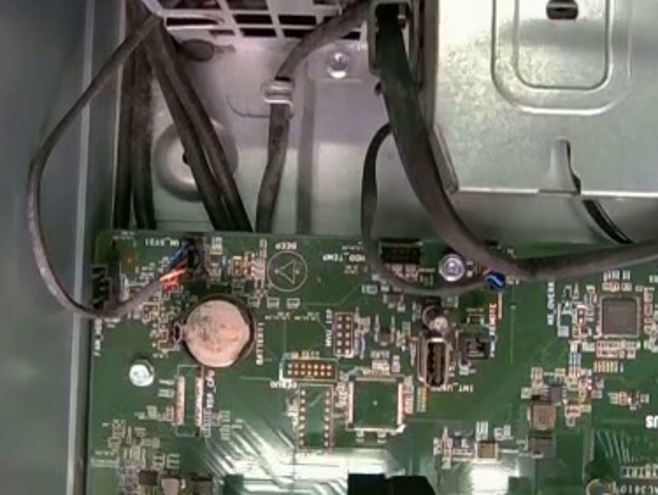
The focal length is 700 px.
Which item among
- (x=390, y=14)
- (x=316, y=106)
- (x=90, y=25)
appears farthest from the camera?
(x=316, y=106)

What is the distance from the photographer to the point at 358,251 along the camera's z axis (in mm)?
214

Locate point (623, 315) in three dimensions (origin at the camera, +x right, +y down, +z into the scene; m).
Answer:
(0.090, 0.021, 0.212)

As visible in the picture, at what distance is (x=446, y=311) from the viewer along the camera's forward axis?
206 millimetres

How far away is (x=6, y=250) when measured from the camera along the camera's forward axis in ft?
0.547

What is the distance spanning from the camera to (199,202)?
0.232 metres

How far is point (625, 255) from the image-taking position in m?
0.204

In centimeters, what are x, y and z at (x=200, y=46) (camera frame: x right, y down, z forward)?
(-4.2, -6.6, 22.5)

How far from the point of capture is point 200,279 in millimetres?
214

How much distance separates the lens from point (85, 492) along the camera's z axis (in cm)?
21.8

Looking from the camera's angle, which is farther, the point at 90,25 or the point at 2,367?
the point at 90,25

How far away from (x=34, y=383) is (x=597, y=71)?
15.7cm

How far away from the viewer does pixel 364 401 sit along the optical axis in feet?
0.706

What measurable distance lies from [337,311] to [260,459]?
2.01 inches

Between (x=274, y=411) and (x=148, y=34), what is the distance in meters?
0.124

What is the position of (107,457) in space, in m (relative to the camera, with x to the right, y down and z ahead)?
(-0.068, 0.065, 0.218)

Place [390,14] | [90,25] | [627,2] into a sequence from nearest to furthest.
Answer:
[627,2]
[390,14]
[90,25]

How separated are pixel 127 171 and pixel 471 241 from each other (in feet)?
0.406

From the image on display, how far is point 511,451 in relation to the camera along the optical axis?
8.41 inches

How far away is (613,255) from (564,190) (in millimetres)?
83

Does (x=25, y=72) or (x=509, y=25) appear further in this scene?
(x=25, y=72)

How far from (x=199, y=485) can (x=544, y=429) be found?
107 millimetres

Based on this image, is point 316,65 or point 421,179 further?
point 316,65
